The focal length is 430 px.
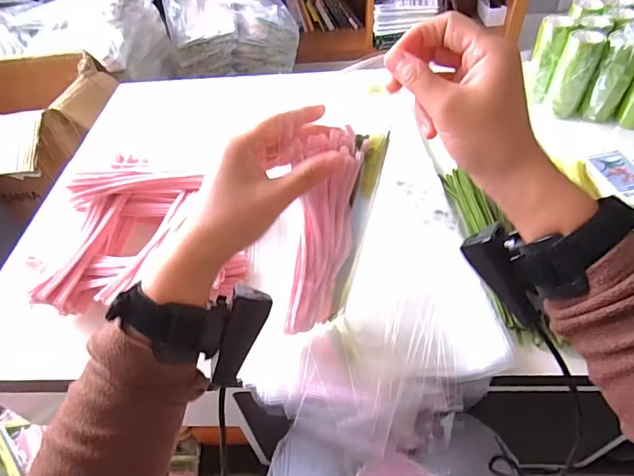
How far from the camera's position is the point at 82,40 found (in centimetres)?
144.2

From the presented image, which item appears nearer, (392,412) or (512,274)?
(512,274)

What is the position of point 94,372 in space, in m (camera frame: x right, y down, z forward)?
(-0.134, 0.081, 0.261)

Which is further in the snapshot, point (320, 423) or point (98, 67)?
point (98, 67)

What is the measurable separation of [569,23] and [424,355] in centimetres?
72.4

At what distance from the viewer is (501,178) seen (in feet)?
0.827

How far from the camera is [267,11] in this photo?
1.725 meters

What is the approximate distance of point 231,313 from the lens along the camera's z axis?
307 mm

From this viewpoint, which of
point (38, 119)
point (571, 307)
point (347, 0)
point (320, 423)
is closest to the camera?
point (571, 307)

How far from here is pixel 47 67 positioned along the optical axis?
1460 millimetres

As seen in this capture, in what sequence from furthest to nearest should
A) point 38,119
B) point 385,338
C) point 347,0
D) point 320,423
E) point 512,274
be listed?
point 347,0 → point 38,119 → point 385,338 → point 320,423 → point 512,274

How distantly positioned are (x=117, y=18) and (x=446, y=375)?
1.554 m

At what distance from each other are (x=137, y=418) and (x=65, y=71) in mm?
1584

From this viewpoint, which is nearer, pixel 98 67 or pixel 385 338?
pixel 385 338

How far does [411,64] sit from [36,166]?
44.34 inches

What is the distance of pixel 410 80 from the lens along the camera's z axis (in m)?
0.265

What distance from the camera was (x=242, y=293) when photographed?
1.020ft

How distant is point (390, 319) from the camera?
567 millimetres

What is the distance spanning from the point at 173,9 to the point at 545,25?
5.037 ft

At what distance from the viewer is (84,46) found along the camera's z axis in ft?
4.725

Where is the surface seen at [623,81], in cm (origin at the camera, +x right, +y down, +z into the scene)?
(56.2, -28.7, 79.1)

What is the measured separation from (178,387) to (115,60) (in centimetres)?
146.8

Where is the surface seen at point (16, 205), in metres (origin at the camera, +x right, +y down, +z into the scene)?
(-0.878, -0.095, 1.263)
